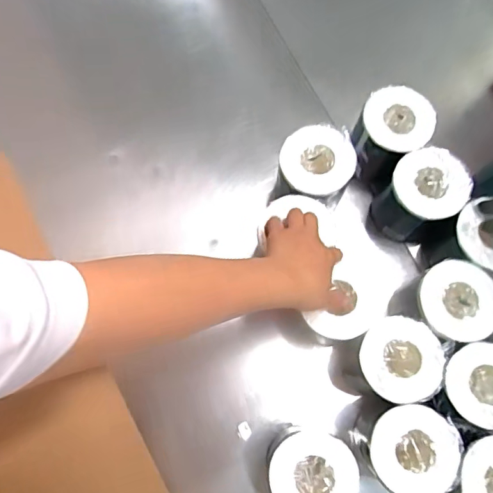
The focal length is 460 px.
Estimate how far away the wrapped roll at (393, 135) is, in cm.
65.3
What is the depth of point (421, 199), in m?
0.585
